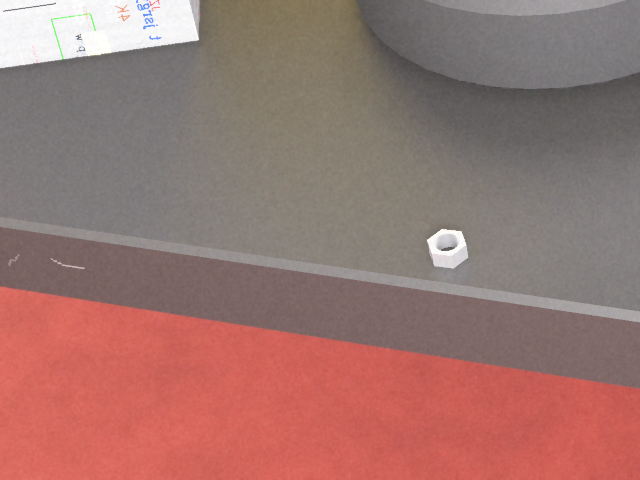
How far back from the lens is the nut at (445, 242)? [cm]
Maybe 62.8 cm.

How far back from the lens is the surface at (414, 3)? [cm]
Maybe 66.4 cm.

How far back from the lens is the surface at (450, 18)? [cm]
Maybe 65.9 cm.

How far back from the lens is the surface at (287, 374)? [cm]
Maybe 160.3 cm.

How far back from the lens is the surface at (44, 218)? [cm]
Maybe 66.5 cm.

